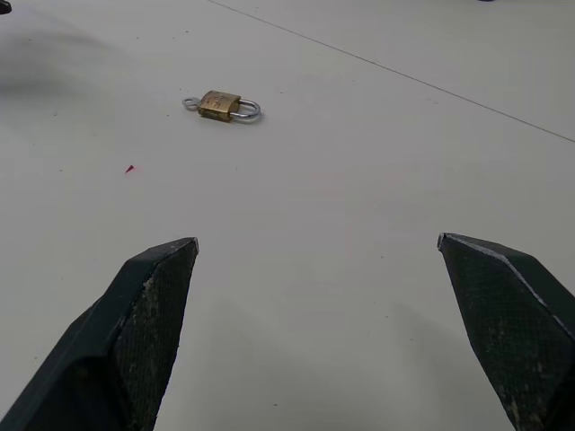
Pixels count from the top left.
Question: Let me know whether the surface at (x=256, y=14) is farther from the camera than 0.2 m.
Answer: yes

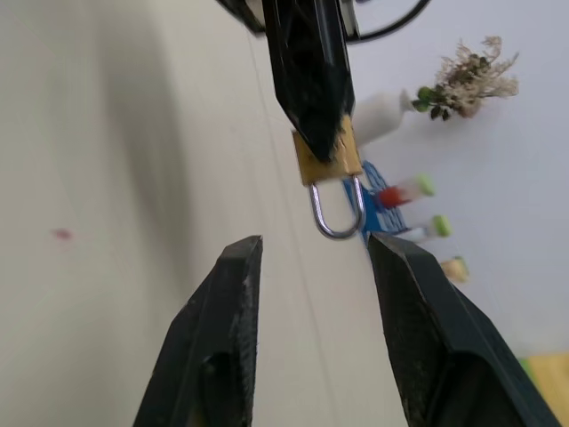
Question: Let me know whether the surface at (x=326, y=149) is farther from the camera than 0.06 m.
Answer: yes

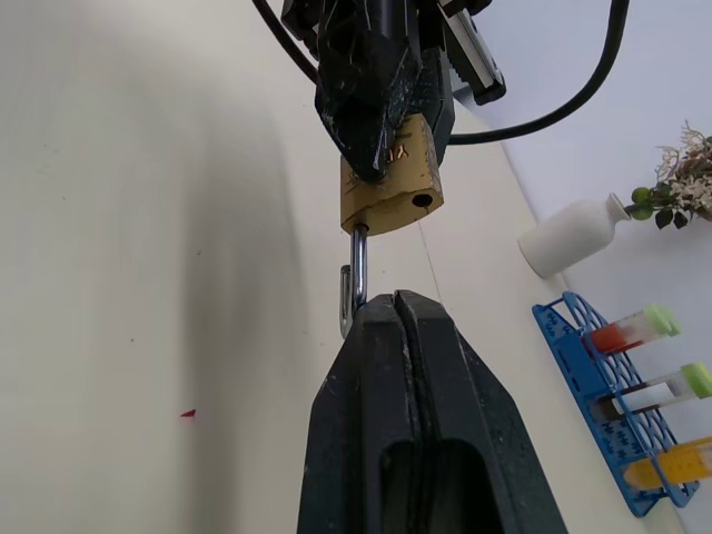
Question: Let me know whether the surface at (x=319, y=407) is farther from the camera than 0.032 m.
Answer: yes

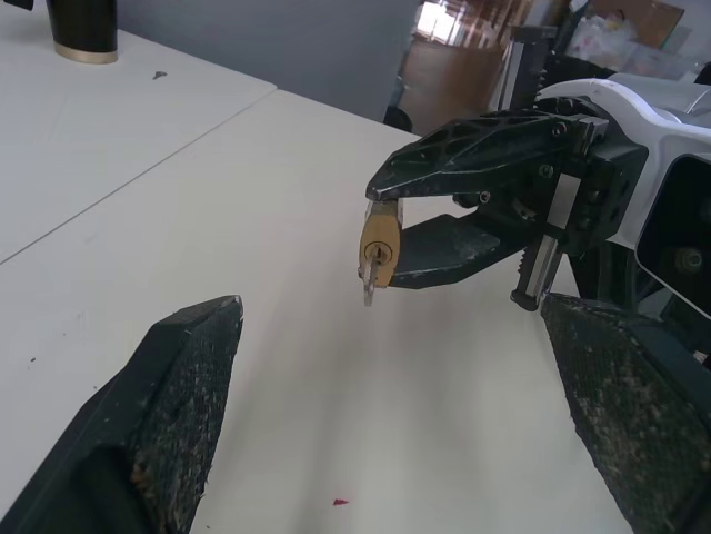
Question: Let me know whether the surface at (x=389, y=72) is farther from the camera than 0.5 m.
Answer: yes

